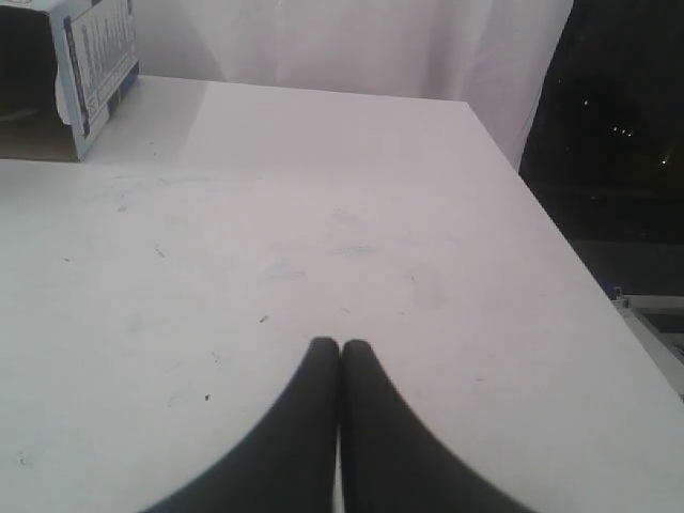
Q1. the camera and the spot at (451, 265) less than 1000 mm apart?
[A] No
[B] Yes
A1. [B]

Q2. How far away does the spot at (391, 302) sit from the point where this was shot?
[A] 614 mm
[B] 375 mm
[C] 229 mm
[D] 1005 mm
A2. [B]

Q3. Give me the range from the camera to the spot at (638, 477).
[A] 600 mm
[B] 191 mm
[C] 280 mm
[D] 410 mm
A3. [C]

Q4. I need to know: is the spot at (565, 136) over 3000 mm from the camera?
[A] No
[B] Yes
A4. [A]

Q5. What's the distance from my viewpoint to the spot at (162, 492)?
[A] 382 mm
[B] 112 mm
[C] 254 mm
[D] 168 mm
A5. [C]

